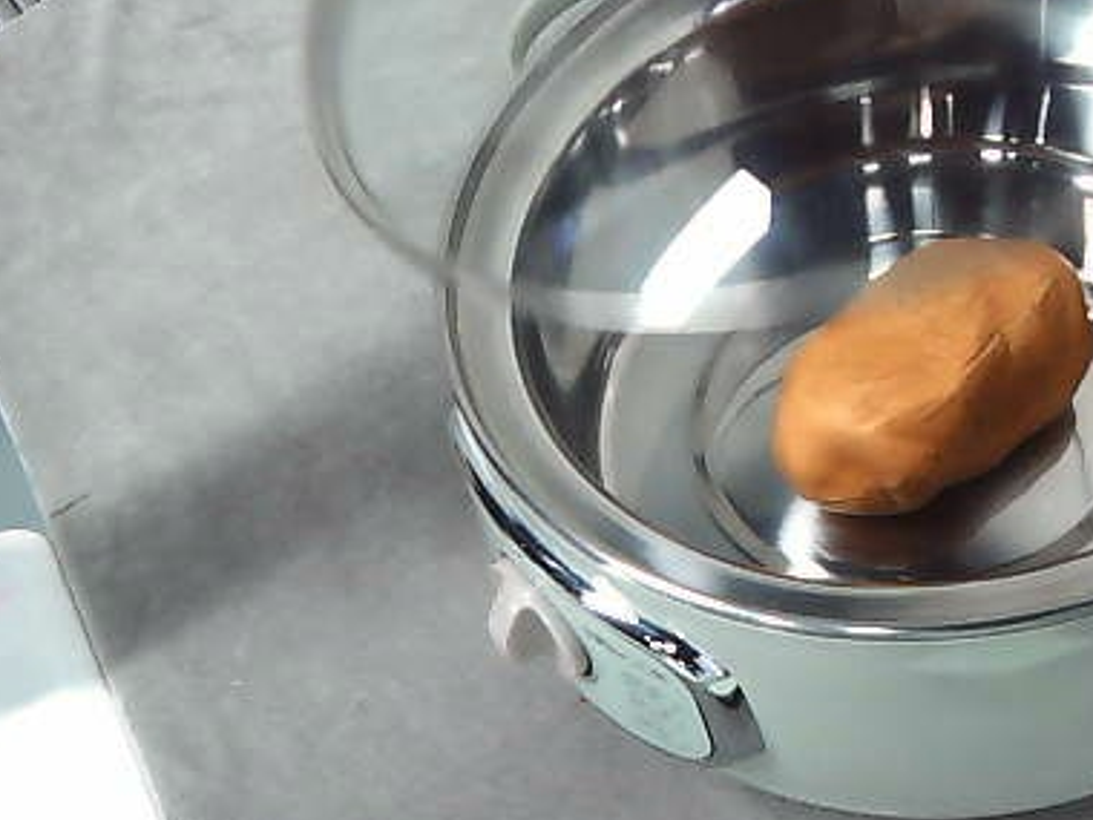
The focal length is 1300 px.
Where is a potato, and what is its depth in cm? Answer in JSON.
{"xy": [959, 352], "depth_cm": 33.2}
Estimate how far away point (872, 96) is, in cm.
39.8
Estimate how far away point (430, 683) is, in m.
0.450
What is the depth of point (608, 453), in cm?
40.7
